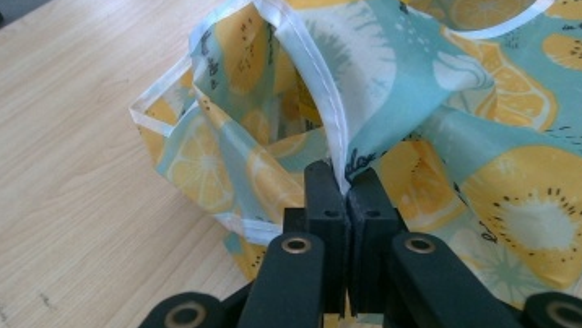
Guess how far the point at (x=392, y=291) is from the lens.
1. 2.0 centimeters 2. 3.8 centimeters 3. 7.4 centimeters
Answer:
3
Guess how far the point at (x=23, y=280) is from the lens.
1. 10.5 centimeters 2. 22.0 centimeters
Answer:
2
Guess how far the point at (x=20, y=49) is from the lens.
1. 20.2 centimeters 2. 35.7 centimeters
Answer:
2
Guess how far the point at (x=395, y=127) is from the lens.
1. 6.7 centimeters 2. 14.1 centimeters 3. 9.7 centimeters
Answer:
3
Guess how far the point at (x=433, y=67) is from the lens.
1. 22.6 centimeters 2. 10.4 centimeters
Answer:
2
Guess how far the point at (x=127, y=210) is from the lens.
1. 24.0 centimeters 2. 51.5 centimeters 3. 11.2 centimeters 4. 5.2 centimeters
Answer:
1
